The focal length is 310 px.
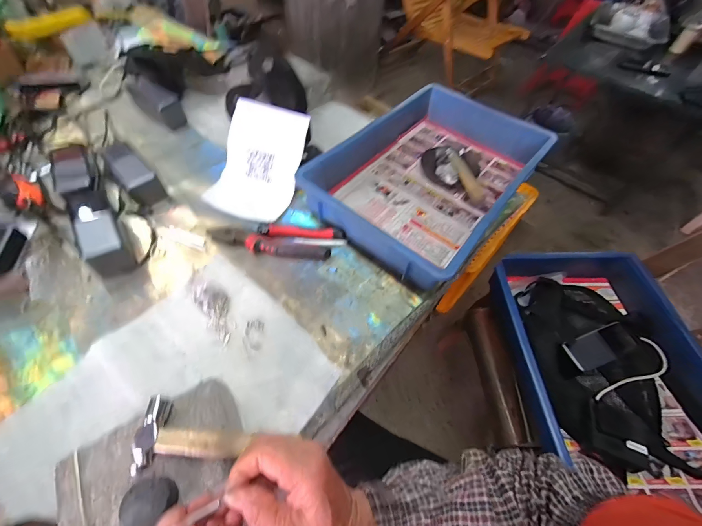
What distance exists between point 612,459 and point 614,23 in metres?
1.670

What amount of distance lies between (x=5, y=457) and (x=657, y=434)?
0.858 m

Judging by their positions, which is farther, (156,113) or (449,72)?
(449,72)

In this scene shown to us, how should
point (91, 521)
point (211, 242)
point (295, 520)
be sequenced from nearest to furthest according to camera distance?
point (295, 520), point (91, 521), point (211, 242)

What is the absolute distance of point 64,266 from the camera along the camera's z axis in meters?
0.442

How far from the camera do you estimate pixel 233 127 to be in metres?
0.567

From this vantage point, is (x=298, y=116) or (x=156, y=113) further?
(x=156, y=113)

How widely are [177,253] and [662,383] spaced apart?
2.769 feet

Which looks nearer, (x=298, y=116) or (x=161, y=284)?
(x=161, y=284)

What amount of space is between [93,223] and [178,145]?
0.311 metres

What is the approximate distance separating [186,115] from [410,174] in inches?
20.38

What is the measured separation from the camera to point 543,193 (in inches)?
65.06

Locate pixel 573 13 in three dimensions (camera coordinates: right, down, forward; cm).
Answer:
(137.8, -154.7, 191.4)

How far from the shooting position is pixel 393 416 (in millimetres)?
869

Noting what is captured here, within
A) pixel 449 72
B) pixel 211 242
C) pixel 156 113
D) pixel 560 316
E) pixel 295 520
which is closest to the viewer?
pixel 295 520

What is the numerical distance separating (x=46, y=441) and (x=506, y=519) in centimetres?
47.5

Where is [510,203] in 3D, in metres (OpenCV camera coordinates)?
(0.306, -0.115, 0.590)

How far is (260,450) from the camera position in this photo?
9.10 inches

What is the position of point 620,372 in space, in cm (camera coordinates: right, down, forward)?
(50.6, 20.5, 57.8)

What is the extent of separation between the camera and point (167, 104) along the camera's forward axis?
639 mm

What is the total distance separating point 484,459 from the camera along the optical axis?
317mm

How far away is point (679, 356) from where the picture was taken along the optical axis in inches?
20.90

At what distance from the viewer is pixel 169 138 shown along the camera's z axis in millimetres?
671
